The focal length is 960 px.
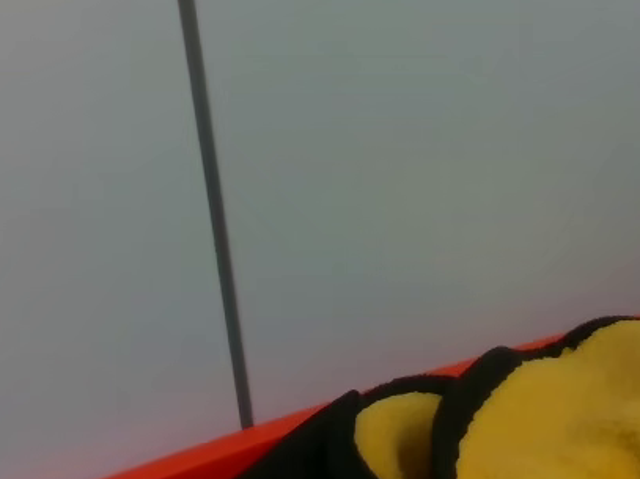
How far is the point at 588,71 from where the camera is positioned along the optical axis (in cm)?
41.9

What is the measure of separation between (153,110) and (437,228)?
14.2cm

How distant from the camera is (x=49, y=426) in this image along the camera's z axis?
1.225 ft

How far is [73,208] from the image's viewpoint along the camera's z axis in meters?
0.341

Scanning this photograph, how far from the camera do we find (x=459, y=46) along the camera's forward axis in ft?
1.262

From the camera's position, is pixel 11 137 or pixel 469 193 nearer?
pixel 11 137

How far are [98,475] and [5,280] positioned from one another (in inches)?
3.83

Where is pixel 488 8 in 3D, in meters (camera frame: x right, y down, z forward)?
(0.067, -0.093, 0.383)

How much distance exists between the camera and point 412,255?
0.417 meters

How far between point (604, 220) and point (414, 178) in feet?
0.374

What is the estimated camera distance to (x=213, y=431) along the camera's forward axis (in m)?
0.409

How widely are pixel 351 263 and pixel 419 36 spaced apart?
98mm

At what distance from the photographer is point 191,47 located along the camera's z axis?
33.7cm

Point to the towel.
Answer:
[615,454]

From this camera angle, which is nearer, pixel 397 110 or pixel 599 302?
pixel 397 110

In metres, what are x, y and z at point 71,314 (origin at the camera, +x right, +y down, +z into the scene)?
(-0.092, 0.028, 0.358)

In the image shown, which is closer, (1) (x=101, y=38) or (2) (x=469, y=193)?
(1) (x=101, y=38)

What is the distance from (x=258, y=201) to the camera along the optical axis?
0.373m
